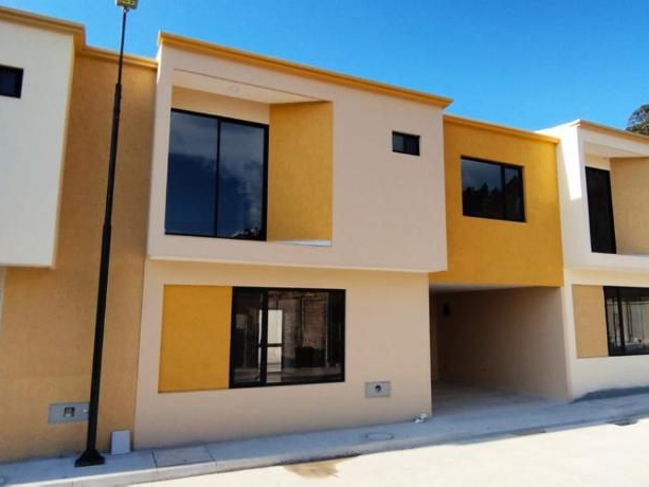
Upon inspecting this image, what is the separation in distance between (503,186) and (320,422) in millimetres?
6621

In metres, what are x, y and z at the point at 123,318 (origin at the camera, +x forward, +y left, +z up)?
(7.86, 3.08, -1.15)

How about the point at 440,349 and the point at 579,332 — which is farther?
the point at 440,349

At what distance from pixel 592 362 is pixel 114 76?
37.4 feet

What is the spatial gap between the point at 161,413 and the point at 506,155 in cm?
885

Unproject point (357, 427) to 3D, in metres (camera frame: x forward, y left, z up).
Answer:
(8.91, -0.59, -3.25)

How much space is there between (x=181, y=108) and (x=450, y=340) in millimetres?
10423

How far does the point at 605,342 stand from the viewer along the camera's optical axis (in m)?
11.6

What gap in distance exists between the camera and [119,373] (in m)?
7.72

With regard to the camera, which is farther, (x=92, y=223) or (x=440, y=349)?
(x=440, y=349)

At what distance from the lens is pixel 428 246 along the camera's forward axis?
9359mm

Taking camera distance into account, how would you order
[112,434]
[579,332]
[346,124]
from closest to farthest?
[112,434], [346,124], [579,332]

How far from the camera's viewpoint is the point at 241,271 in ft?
28.1

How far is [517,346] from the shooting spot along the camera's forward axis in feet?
41.0

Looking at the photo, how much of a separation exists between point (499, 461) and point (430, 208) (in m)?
4.54

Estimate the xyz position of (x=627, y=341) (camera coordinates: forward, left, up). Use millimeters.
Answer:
(12018, -7410, -2392)

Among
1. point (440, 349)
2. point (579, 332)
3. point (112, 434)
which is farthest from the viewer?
point (440, 349)

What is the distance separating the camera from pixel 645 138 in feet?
40.1

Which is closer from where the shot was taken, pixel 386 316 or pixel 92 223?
pixel 92 223

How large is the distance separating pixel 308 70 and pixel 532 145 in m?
5.94

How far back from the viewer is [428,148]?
32.1 feet

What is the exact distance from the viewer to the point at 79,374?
24.8 ft

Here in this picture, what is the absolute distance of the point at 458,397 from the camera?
11.9m
